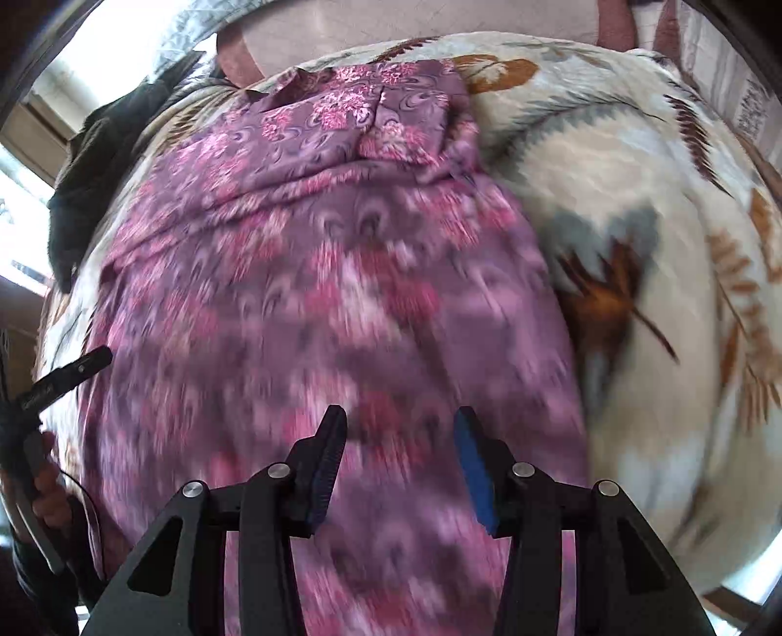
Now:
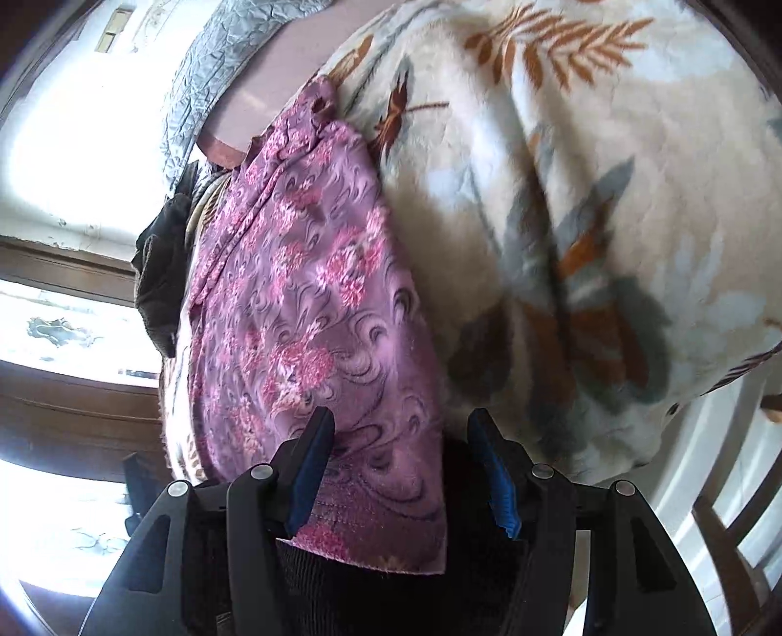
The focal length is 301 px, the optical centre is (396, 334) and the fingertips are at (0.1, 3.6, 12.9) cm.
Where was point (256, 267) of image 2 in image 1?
[238, 320]
